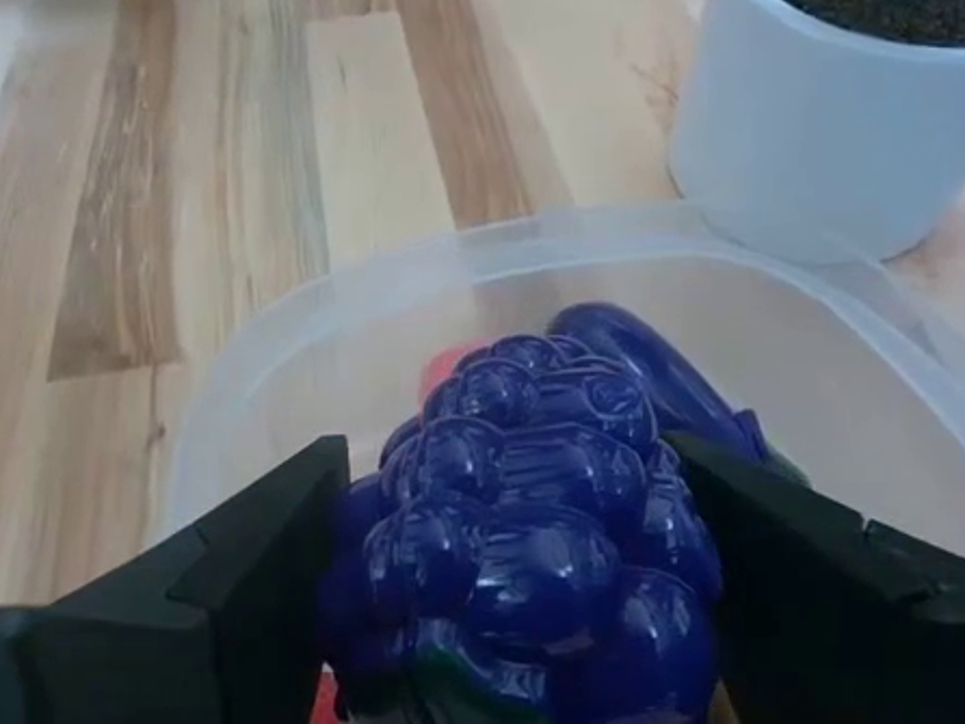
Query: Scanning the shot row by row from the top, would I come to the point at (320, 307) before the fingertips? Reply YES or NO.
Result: YES
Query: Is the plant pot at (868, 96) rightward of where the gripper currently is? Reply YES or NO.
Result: YES
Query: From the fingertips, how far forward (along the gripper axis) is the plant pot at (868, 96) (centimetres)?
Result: roughly 10 cm
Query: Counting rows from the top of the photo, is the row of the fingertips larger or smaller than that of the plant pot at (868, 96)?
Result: larger
